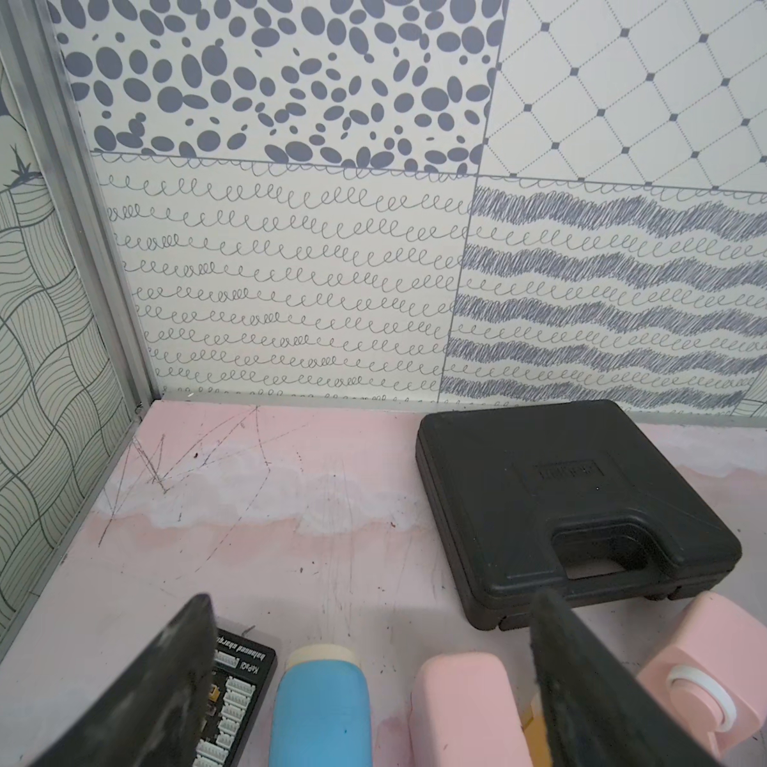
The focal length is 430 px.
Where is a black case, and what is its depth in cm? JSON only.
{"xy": [550, 483], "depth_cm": 38.8}
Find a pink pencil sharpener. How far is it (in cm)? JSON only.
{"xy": [716, 675], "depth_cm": 26.3}
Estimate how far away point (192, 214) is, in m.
0.457
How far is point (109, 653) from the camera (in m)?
0.324
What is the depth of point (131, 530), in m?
0.402
